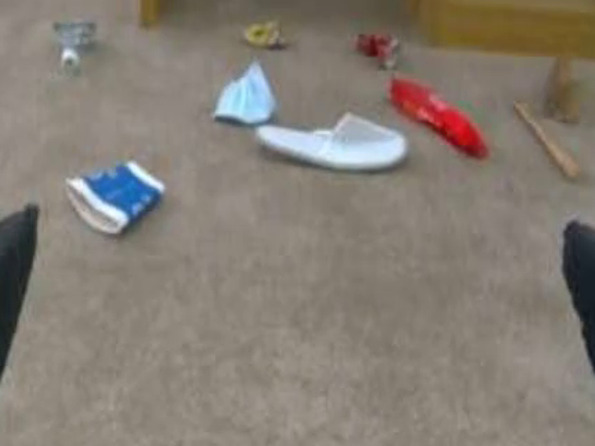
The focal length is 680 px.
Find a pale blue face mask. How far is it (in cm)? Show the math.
Position in the image: (246, 101)
Opposite edges: (229, 83), (264, 122)
Apparent span = √((264 − 229)² + (122 − 83)²) = 52 px
Actual span ≈ 9.4 cm
Depth = focal length × actual span / apparent span = 680 × 9.4 / 52 = 122.9 cm
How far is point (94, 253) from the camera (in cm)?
92.7
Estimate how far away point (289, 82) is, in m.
1.375
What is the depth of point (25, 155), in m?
1.108
